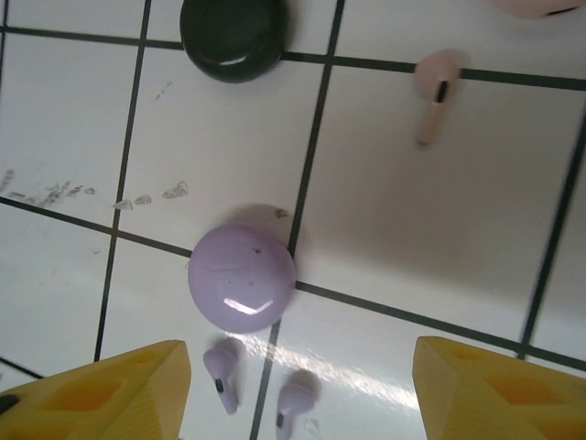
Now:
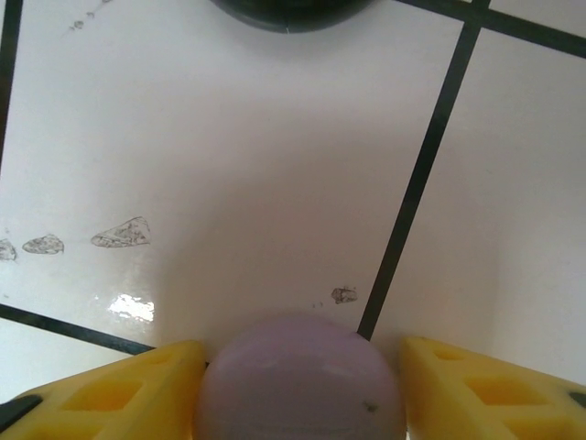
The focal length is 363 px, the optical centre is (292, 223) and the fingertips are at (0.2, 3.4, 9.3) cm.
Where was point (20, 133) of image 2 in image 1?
[135, 147]
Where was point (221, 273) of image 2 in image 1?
[220, 207]
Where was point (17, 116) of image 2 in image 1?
[134, 140]
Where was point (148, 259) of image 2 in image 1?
[188, 203]
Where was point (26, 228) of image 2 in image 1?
[135, 192]
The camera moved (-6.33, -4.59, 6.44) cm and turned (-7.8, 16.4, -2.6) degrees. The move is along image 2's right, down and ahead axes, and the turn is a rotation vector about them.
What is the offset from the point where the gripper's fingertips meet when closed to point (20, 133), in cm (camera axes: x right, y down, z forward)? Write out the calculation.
Match in image 1: (135, 147)
Lens distortion: small
With the camera's turn undone = (135, 147) rotated by (7.8, -16.4, 2.6) degrees = (-16, 60)
Shift in y = 60 - 133 = -73 px
Pixels from centre = 60 - 223 = -163 px
Depth = (focal length * move down - pixels from centre * move ahead) / shift = (363 * (-4.59) - (-163) * 6.44) / (-73) = (-1666.17 - (-1049.72)) / (-73) = -616.45 / (-73) = 8.4 cm
Right of the camera = (x - centre x) * depth / focal length = (20 - 292) * 8.4 / 363 = -6.3 cm
Down from the camera = (y - centre y) * depth / focal length = (133 - 223) * 8.4 / 363 = -2.1 cm
Offset = (right, down, depth) - fingertips = (-6.3, -2.1, 8.4) - (0.2, 3.4, 9.3) = (-6.5, -5.5, -0.9) cm
Between the fingers? no
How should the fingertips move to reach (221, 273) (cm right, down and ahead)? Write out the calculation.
Match in image 1: (220, 207)
Lens distortion: small
With the camera's turn undone = (220, 207) rotated by (7.8, -16.4, 2.6) degrees = (102, 146)
Shift in y = 146 - 273 = -127 px
Pixels from centre = 146 - 223 = -77 px
Depth = (focal length * move down - pixels from centre * move ahead) / shift = (363 * (-4.59) - (-77) * 6.44) / (-127) = (-1666.17 - (-495.88)) / (-127) = -1170.29 / (-127) = 9.2 cm
Right of the camera = (x - centre x) * depth / focal length = (221 - 292) * 9.2 / 363 = -1.8 cm
Down from the camera = (y - centre y) * depth / focal length = (273 - 223) * 9.2 / 363 = 1.3 cm
Offset = (right, down, depth) - fingertips = (-1.8, 1.3, 9.2) - (0.2, 3.4, 9.3) = (-2.0, -2.1, -0.1) cm
Between the fingers? no
